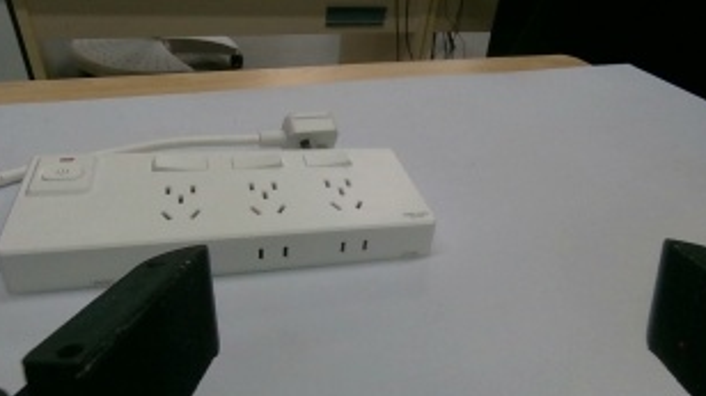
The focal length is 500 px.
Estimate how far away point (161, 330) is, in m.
0.077
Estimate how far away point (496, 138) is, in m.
0.443
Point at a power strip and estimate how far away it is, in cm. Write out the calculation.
Location: (285, 207)
Edges: (6, 226), (417, 192)
Apparent size = sqrt((417 - 6)**2 + (226 - 192)**2) = 412 px
Physical size ~ 21.2 cm
Distance = focal length * physical size / apparent size = 500 * 21.2 / 412 = 25.7 cm
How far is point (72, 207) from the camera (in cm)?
24.6
